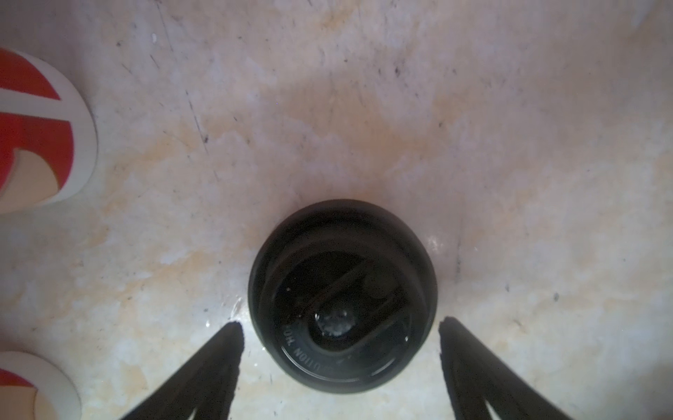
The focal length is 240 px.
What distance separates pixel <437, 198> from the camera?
0.111 m.

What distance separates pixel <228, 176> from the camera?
0.109 m.

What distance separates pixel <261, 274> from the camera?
0.102 m.

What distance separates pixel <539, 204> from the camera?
0.112 m.

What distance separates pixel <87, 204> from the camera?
0.112 m.

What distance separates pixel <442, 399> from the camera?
0.132 m.

